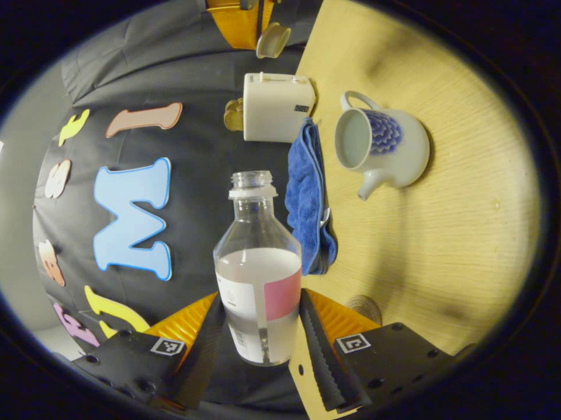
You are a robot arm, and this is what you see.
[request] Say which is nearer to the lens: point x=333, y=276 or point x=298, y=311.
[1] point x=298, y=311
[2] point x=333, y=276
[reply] [1] point x=298, y=311
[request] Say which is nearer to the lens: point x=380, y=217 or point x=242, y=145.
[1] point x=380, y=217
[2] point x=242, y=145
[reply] [1] point x=380, y=217
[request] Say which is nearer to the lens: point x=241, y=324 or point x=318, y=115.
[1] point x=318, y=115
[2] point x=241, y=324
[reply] [2] point x=241, y=324
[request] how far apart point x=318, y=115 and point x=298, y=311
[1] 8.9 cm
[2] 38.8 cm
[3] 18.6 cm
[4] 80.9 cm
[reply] [2] 38.8 cm
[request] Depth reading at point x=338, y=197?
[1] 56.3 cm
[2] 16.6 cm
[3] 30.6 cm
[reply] [3] 30.6 cm
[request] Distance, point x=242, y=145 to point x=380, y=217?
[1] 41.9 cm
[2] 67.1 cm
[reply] [1] 41.9 cm
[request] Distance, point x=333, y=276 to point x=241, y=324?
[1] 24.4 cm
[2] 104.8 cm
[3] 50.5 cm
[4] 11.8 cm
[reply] [1] 24.4 cm
